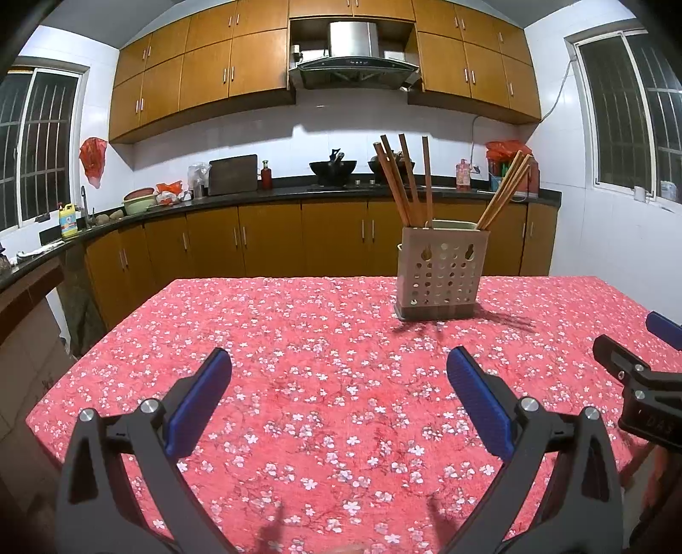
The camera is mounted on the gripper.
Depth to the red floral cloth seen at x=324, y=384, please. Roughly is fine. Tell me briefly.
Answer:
I'd say 27 cm.
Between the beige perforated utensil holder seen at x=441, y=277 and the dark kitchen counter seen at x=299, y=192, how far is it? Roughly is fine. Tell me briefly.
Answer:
They're about 128 cm apart.
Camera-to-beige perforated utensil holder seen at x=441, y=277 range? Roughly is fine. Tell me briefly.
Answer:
36 cm from the camera.
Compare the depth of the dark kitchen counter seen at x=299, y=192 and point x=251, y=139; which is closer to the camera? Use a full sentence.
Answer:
The dark kitchen counter seen at x=299, y=192 is closer to the camera.
